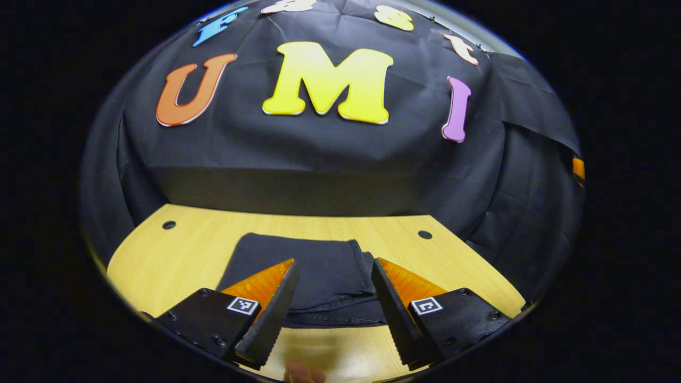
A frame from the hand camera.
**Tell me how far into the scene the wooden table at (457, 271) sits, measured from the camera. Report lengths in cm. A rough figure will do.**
31

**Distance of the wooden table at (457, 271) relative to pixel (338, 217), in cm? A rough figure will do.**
40

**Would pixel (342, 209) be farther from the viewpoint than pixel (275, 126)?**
Yes

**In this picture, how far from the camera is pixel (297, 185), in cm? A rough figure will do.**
45

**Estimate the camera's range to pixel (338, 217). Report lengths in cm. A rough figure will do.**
53

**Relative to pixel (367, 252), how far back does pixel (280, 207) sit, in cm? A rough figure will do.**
10

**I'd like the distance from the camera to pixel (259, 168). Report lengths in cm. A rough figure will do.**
41

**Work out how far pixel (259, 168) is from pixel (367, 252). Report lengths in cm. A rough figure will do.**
36

